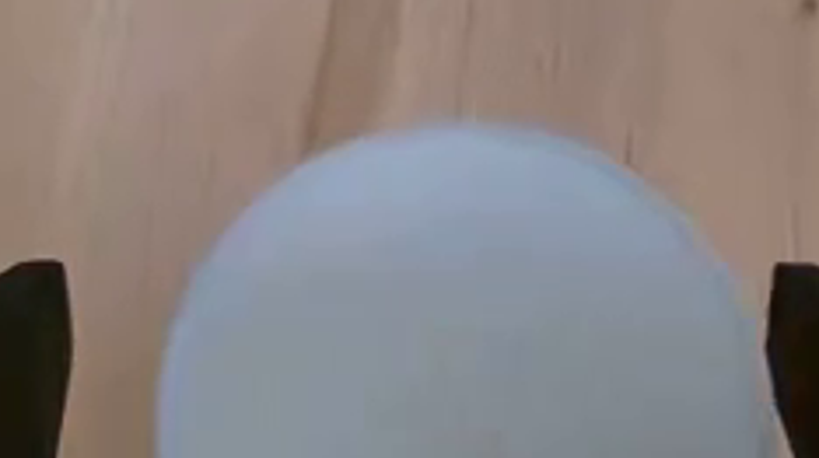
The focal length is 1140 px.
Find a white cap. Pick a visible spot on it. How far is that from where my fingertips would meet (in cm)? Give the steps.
Where the fingertips would meet: pixel (441, 299), depth: about 10.9 cm
White cap: pixel (463, 421), depth: about 8.1 cm
Ahead = object depth - fingertip depth = 8.1 - 10.9 = -2.8 cm
Right of the fingertips: about -0.1 cm
Down from the fingertips: about 0.4 cm
Straight-line distance = sqrt(ahead^2 + right^2 + down^2) = sqrt((-2.8)^2 + (-0.1)^2 + 0.4^2) = 2.8 cm
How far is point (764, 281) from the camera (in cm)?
14.9
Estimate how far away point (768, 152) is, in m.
0.154
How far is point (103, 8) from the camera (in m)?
0.163
